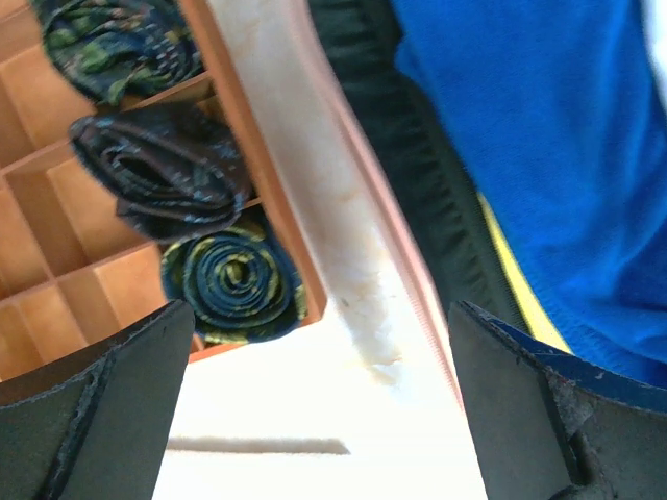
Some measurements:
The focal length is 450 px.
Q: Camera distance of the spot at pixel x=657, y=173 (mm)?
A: 211 millimeters.
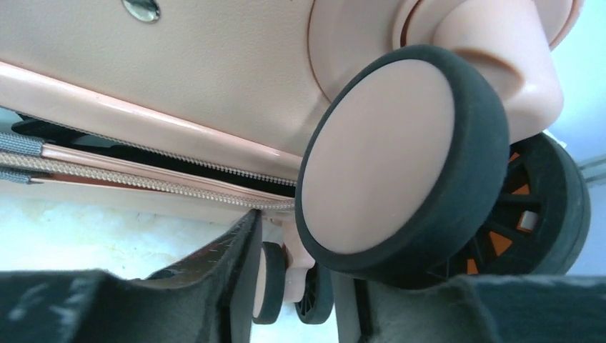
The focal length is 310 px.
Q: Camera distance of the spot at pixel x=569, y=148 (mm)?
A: 476 millimeters.
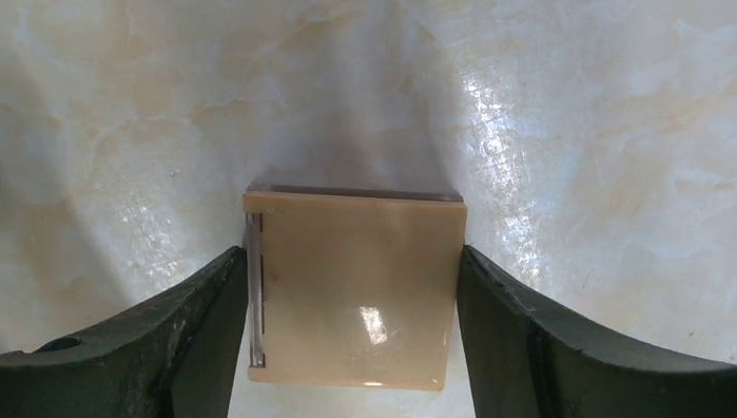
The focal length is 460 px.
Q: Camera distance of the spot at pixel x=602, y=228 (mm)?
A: 149 millimeters.
